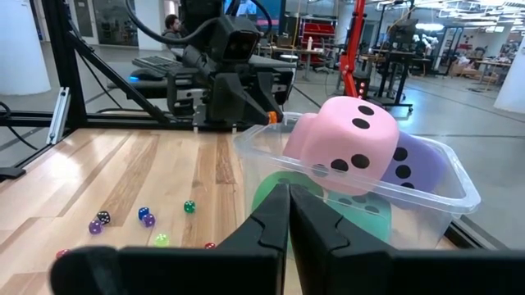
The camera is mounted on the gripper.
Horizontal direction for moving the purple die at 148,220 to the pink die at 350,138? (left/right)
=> right
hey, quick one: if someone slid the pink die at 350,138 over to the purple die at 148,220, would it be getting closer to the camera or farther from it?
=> farther
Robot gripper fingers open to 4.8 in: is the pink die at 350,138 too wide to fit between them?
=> no
